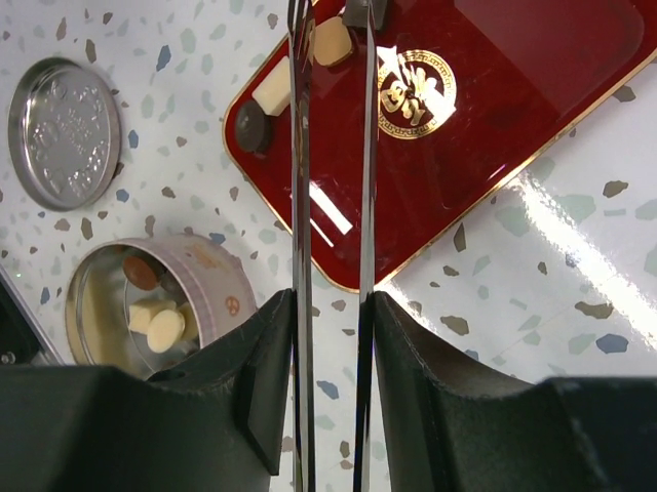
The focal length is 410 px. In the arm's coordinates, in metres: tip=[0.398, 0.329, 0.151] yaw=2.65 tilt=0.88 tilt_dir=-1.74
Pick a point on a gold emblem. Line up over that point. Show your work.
Gold emblem: at (416, 87)
Spot straight below the gripper: (398, 270)
Gap right in the image ≈ 0.008 m
Gap up in the image ≈ 0.117 m
Image right, in the arm's axes = (cos(yaw), sin(yaw)) = (cos(2.65), sin(2.65)) = (-0.882, 0.472)
Image up, in the arm's axes = (-sin(yaw), cos(yaw)) = (-0.472, -0.882)
Move = gap right × image right + gap up × image up = 0.008 × (-0.882, 0.472) + 0.117 × (-0.472, -0.882) = (-0.062, -0.099) m
Goal = tip + move = (0.398, 0.329) + (-0.062, -0.099) = (0.336, 0.230) m
Distance to move = √((-0.062)² + (-0.099)²) = 0.117 m
Lined up to begin with (within 0.02 m)? 0.117 ≥ 0.02, so no
